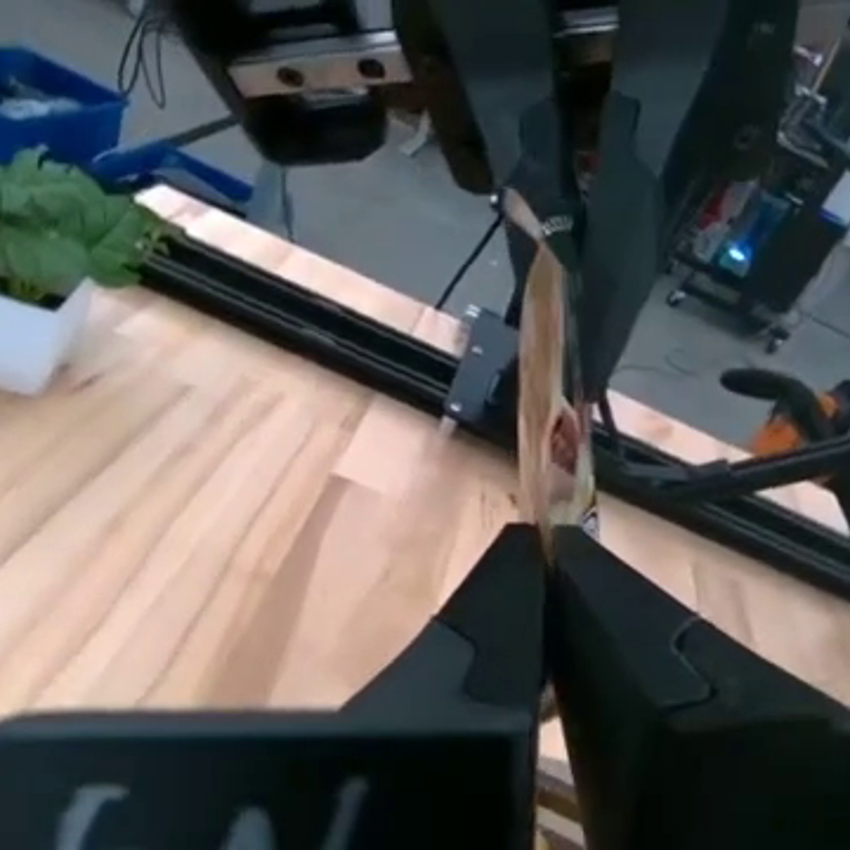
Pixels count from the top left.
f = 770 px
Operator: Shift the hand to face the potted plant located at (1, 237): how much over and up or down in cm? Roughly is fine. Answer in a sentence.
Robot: The move is 25 cm left and 2 cm up.
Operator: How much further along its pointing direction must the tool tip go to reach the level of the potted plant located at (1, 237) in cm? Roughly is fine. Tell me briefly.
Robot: Estimated 30 cm.
